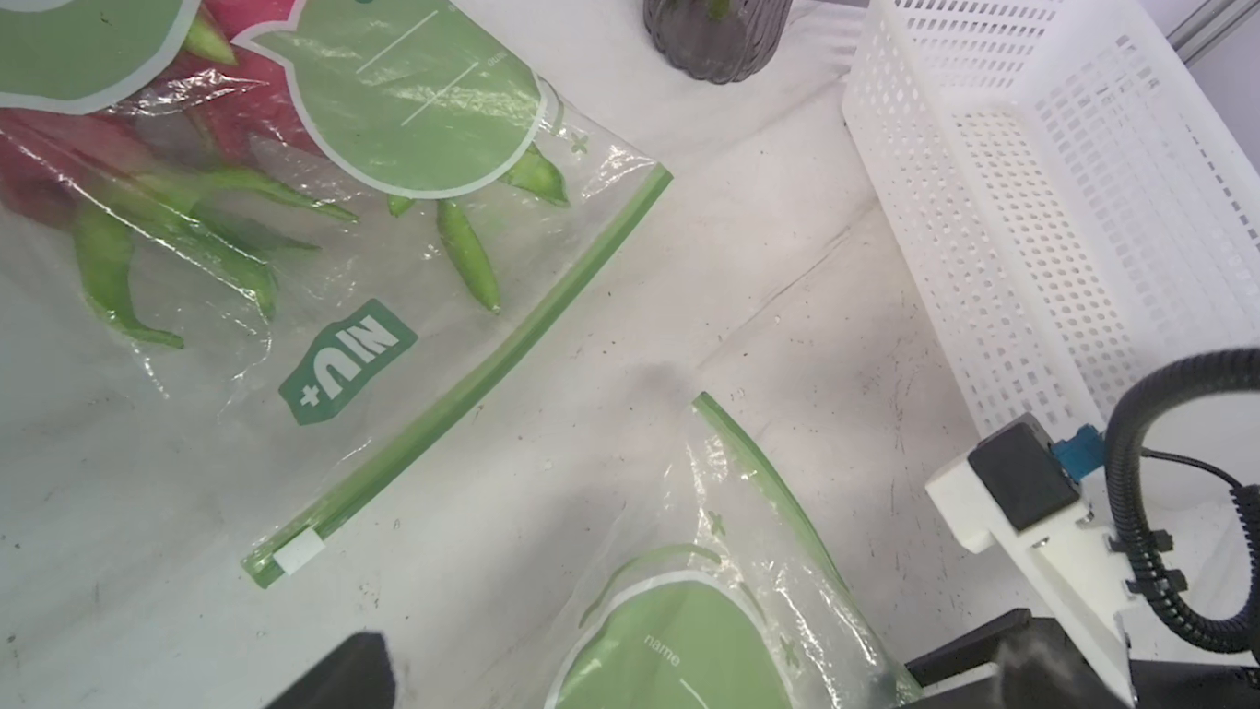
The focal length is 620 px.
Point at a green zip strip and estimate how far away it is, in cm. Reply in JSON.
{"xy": [328, 513], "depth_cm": 23.1}
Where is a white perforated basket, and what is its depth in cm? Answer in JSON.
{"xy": [1102, 247], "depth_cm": 50.3}
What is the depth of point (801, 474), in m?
0.347
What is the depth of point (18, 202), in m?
0.223
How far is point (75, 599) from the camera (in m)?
0.231
